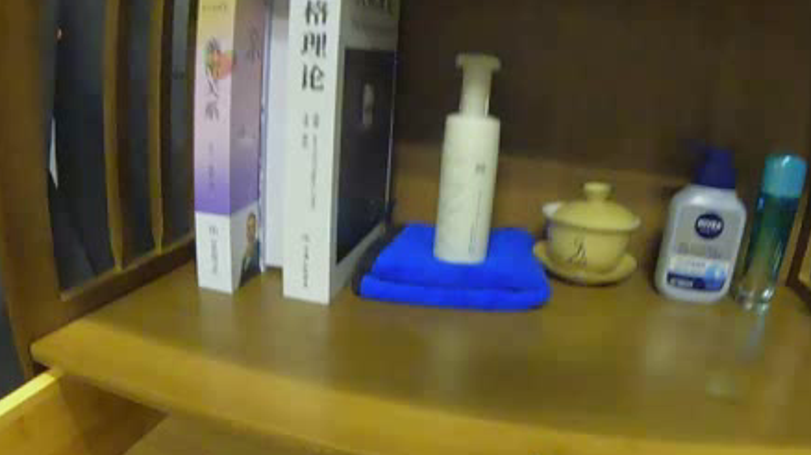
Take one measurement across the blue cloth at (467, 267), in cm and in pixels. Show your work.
True span ≈ 12.0 cm
Edges: (374, 264), (542, 271)
Span in pixels = √((542 - 374)² + (271 - 264)²) = 168 px
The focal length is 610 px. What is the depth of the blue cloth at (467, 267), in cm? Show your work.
Depth = focal length × true span / span in pixels = 610 × 12.0 / 168 = 43.6 cm
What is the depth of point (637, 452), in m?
0.252
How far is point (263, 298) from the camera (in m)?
0.410
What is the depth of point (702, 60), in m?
0.467
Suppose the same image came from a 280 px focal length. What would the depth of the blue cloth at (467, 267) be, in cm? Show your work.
Depth = focal length × true span / span in pixels = 280 × 12.0 / 168 = 20.0 cm
